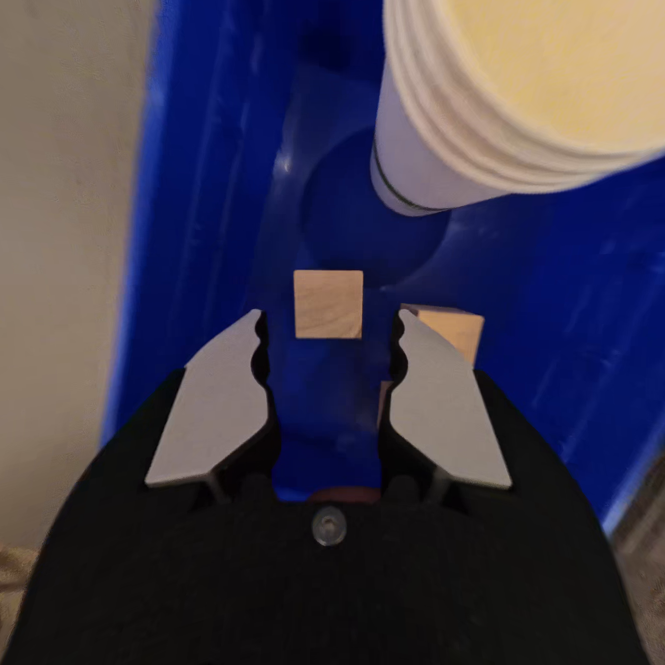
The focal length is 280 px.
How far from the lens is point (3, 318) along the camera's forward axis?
0.628 ft

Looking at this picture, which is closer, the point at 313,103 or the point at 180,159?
the point at 180,159

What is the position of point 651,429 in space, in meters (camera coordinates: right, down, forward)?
(0.132, 0.040, 0.115)

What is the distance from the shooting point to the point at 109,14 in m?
0.157

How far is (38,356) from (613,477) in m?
0.344

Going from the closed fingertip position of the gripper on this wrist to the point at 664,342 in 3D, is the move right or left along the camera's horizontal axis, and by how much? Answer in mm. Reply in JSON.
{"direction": "right", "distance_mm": 141}

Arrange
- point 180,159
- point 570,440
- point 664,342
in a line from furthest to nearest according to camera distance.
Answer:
point 570,440
point 664,342
point 180,159

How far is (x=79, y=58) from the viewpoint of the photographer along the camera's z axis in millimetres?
161

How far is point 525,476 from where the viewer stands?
0.200 feet

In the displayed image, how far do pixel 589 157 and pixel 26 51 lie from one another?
0.918 ft

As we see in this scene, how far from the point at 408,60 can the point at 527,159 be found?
0.121ft

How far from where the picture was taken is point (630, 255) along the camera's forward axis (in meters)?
0.137

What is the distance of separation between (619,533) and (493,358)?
166.4 cm

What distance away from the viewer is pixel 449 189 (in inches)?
4.15

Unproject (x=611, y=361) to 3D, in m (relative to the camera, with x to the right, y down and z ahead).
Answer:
(0.134, 0.014, 0.134)

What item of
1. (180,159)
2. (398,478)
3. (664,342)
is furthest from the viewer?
(664,342)

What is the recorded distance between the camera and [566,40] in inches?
2.11

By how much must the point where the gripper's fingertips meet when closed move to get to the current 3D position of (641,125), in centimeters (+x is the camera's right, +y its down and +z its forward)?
(6.4, -3.3, -8.7)

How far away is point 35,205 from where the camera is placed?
6.99 inches

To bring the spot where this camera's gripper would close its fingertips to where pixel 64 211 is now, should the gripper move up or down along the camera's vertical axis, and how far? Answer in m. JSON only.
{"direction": "up", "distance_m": 0.068}

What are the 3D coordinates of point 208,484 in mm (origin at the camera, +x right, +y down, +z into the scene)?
(-27, 33, 60)

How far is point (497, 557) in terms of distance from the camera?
4.6 centimetres

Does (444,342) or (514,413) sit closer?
(514,413)

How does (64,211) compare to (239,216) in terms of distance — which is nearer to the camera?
(239,216)

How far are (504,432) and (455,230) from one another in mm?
156

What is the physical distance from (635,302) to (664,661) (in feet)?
8.056

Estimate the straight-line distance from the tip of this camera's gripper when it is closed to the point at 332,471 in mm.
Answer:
127
